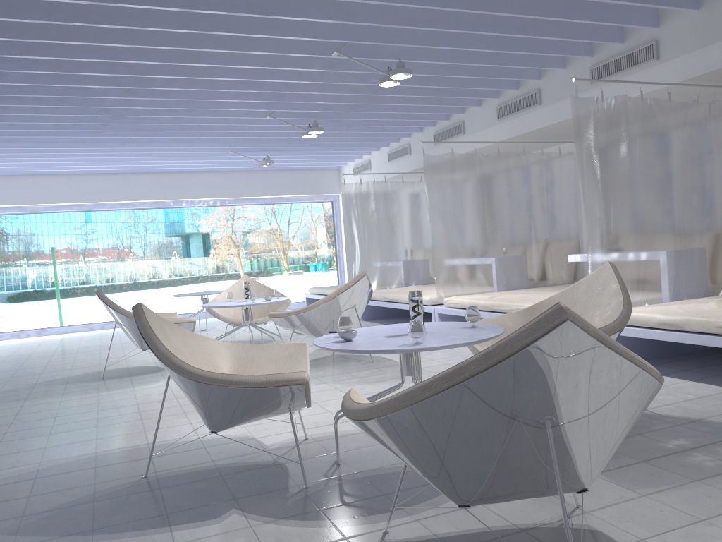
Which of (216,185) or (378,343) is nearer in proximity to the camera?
(378,343)

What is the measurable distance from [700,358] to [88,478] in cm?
391

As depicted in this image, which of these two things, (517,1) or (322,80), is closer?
(517,1)

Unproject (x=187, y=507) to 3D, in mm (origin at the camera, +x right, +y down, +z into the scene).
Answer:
(-650, 885, 2339)

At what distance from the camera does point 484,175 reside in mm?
6554

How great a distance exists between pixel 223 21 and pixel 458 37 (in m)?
1.85

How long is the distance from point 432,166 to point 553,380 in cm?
508

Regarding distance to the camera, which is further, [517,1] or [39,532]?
[517,1]

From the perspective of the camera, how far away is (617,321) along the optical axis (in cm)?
287

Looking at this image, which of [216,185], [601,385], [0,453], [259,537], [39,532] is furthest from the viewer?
[216,185]

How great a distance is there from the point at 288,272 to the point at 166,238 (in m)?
2.47

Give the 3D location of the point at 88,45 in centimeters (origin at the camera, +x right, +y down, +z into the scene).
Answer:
(-198, -164, 455)

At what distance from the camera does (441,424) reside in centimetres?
151

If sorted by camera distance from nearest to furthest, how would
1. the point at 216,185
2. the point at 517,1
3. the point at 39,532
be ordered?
the point at 39,532 → the point at 517,1 → the point at 216,185

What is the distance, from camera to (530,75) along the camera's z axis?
605cm

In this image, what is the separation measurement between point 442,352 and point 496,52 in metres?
2.66

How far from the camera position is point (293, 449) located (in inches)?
116

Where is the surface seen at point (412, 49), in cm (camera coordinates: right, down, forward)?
(42, -183, 517)

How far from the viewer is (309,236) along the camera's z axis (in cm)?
1294

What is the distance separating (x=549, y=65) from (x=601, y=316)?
3.33 metres

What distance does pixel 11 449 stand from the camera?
3313mm

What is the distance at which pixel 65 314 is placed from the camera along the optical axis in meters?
11.2

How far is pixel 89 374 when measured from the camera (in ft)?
18.4
